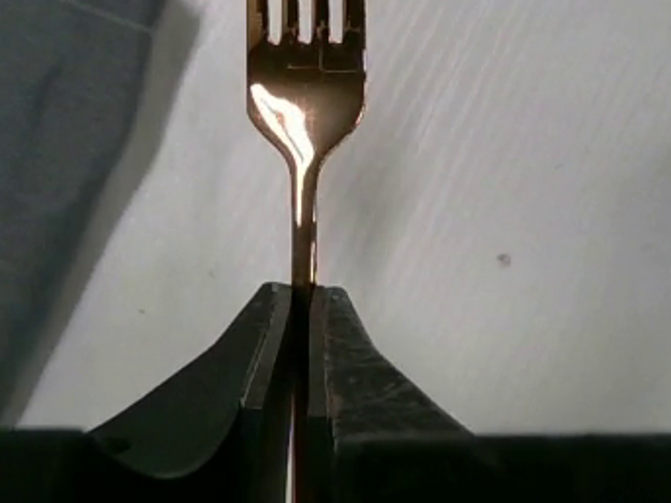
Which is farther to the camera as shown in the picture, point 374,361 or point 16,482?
point 374,361

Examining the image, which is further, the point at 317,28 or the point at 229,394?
the point at 317,28

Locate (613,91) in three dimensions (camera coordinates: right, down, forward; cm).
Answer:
(7.8, -4.5, 21.4)

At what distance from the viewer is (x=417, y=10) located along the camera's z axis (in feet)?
0.69

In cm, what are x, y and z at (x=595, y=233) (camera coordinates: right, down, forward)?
(7.3, -0.5, 21.4)

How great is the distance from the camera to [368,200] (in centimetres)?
20.9

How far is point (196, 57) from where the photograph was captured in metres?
0.21

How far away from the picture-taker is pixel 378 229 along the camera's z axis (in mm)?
210

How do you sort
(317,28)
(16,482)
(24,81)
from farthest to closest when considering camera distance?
(24,81) > (317,28) > (16,482)

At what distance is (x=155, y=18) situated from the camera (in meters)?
0.20

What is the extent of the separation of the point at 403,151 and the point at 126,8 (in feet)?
0.27

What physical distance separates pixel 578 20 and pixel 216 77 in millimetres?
103

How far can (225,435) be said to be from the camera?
3.01 inches

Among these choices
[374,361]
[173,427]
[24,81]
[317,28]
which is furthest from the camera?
[24,81]

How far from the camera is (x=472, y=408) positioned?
0.693ft

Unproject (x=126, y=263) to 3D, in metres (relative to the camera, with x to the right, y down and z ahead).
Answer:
(-0.056, 0.003, 0.205)

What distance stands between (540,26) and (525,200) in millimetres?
49

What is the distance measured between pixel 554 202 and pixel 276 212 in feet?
0.25

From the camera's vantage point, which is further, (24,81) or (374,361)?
(24,81)

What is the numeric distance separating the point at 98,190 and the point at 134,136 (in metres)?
0.02

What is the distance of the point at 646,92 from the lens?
0.21 metres

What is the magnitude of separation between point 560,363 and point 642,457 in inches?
7.38

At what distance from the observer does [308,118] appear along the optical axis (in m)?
0.15
